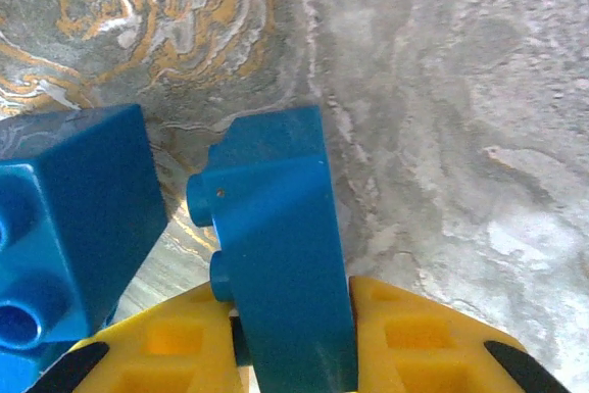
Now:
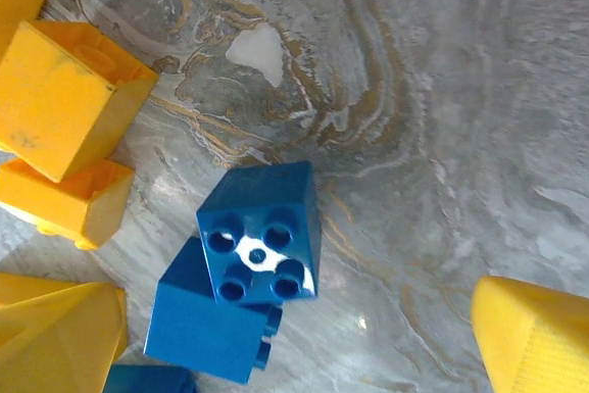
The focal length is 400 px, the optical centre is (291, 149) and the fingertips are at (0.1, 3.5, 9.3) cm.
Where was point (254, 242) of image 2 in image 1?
out of view
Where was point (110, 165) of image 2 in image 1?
out of view
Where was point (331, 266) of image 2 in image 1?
[186, 266]
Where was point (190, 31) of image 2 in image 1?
out of view
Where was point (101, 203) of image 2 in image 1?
out of view
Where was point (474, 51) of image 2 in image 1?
out of view
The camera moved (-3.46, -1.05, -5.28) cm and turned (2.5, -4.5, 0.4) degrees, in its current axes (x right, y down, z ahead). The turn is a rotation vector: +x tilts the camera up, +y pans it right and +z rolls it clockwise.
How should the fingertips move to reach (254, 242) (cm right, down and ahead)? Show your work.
Same point in image 1: out of view, so can't triangulate
Depth: about 11.4 cm
Right of the camera = (x - centre x) * depth / focal length = (254 - 291) * 11.4 / 400 = -1.1 cm
Down from the camera = (y - centre y) * depth / focal length = (242 - 149) * 11.4 / 400 = 2.7 cm
From the fingertips = (right, down, depth) - fingertips = (-1.1, 2.7, 11.4) - (0.1, 3.5, 9.3) = (-1.2, -0.8, 2.1) cm
Is that point where the fingertips would close? no
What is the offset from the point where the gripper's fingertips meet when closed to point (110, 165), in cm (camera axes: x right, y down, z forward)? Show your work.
Same point in image 1: out of view, so can't triangulate
Depth: about 15.0 cm
Right of the camera = (x - centre x) * depth / focal length = (110 - 291) * 15.0 / 400 = -6.8 cm
Down from the camera = (y - centre y) * depth / focal length = (165 - 149) * 15.0 / 400 = 0.6 cm
From the fingertips = (right, down, depth) - fingertips = (-6.8, 0.6, 15.0) - (0.1, 3.5, 9.3) = (-6.9, -2.9, 5.7) cm
Is that point where the fingertips would close? no
